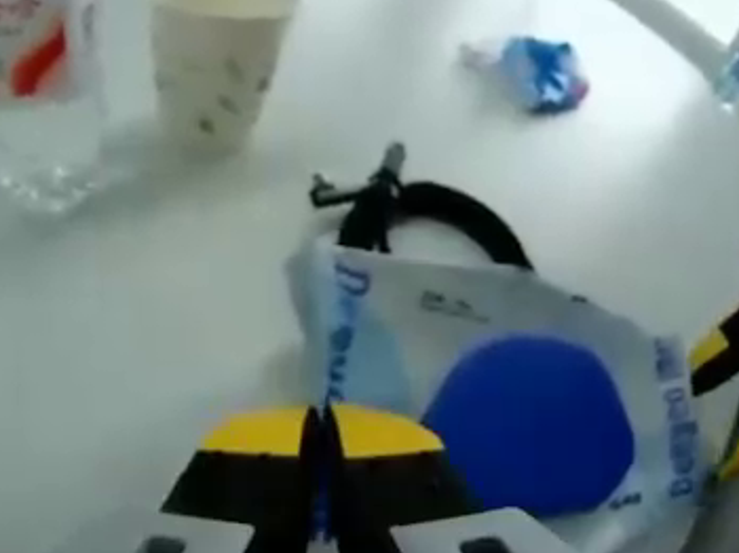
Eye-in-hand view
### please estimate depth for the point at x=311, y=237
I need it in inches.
around 8 in

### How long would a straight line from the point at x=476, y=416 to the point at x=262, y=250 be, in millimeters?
around 110 mm

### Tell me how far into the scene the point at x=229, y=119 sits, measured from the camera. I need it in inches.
around 8 in

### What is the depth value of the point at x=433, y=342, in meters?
around 0.15 m

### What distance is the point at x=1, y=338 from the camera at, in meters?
around 0.12 m

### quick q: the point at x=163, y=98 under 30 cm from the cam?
yep

